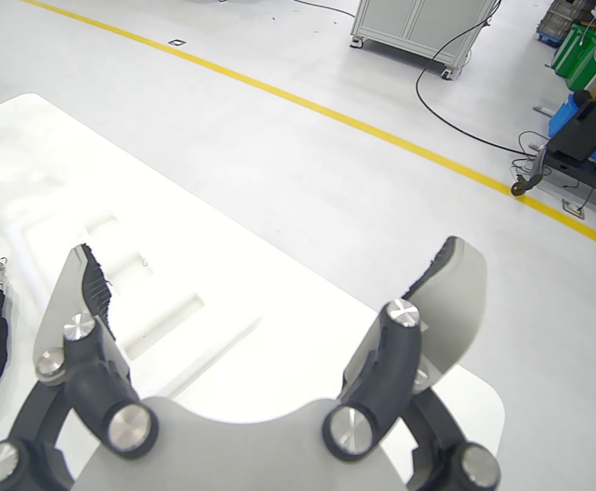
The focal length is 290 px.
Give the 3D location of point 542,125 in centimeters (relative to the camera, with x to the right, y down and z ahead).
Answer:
(189.5, -93.0, 237.1)

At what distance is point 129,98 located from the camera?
1566 millimetres

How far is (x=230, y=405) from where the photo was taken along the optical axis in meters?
0.31

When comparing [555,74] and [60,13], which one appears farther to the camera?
[555,74]

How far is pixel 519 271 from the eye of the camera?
1.36m

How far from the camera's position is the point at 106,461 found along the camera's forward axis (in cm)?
5.0

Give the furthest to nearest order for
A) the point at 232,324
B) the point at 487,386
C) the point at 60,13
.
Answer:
the point at 60,13 → the point at 487,386 → the point at 232,324

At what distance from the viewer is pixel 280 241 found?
3.900 ft

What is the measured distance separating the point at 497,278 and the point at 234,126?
1.46 meters

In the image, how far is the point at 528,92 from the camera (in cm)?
276.0

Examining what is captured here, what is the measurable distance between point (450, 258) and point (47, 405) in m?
0.12

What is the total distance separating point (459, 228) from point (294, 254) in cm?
81.7

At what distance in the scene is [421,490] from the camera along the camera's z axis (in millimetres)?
74

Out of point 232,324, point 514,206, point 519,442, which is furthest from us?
point 514,206

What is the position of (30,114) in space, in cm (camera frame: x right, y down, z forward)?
(-54.1, -26.6, 48.5)

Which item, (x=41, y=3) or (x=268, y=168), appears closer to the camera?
(x=268, y=168)

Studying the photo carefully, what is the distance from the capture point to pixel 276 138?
1585 mm

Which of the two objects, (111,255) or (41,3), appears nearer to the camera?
(111,255)

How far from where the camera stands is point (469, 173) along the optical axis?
174.3cm

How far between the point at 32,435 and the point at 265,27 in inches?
129.18

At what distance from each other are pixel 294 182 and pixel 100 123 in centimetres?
110.4

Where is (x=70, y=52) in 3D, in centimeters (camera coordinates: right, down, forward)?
(-165.4, -141.6, 176.2)

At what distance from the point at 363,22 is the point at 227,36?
1190 mm
